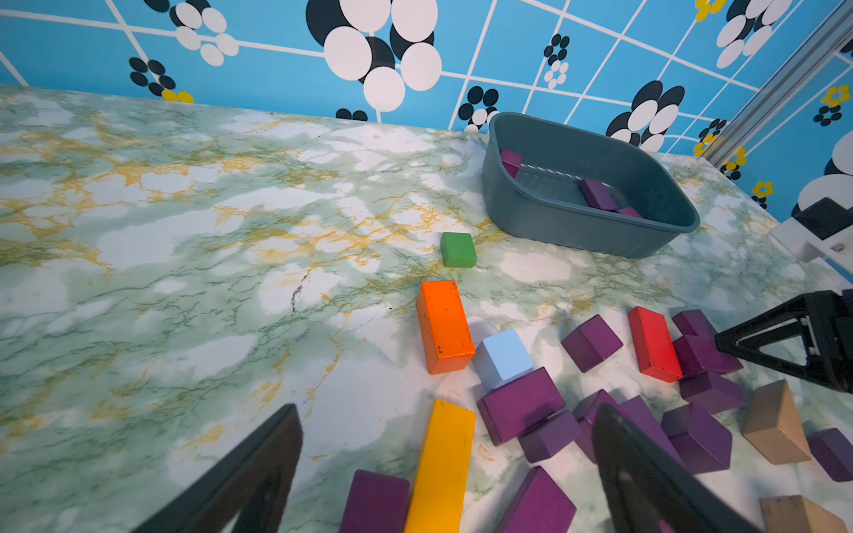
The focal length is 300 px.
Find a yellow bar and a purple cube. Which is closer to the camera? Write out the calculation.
Yellow bar: at (445, 456), depth ~ 18.1 cm
Purple cube: at (591, 343), depth ~ 24.3 cm
Depths: 18.1 < 24.3
Closer to the camera: yellow bar
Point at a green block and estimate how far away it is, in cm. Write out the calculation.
Pixel: (457, 245)
Edge pixels: (458, 233), (458, 267)
Apparent size = 267 - 233 = 34 px
True size ~ 3.3 cm
Depth = focal length * true size / apparent size = 300 * 3.3 / 34 = 29.1 cm
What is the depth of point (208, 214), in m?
0.26
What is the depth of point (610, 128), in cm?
56.0
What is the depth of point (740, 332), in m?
0.27
